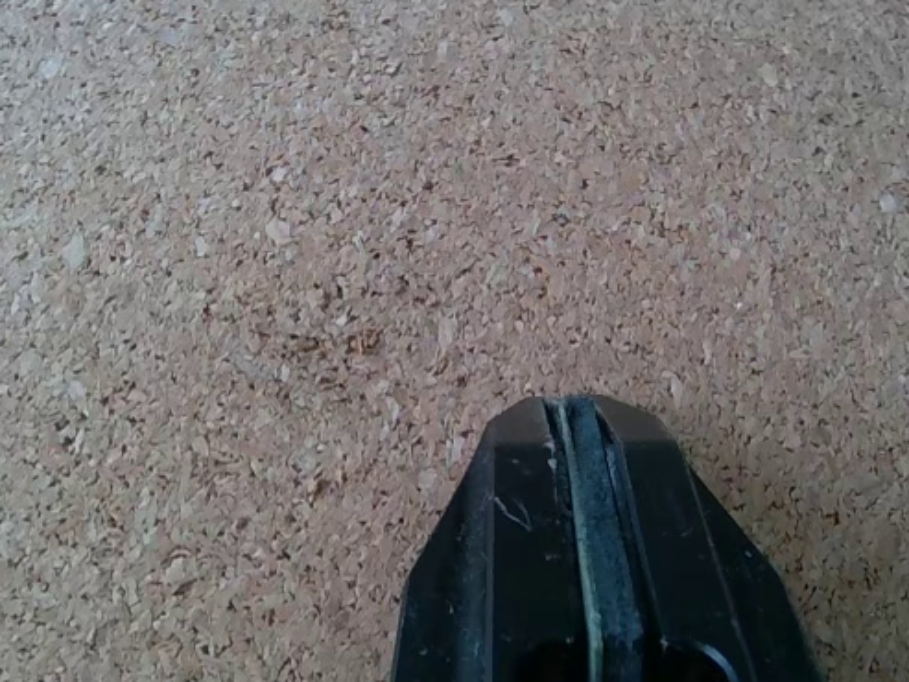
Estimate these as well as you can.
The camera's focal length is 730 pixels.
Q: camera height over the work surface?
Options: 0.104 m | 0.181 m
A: 0.104 m
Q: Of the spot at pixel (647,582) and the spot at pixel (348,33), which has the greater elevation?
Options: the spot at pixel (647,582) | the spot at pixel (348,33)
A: the spot at pixel (647,582)
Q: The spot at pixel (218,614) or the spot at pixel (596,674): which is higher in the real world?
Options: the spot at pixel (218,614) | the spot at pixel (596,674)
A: the spot at pixel (596,674)
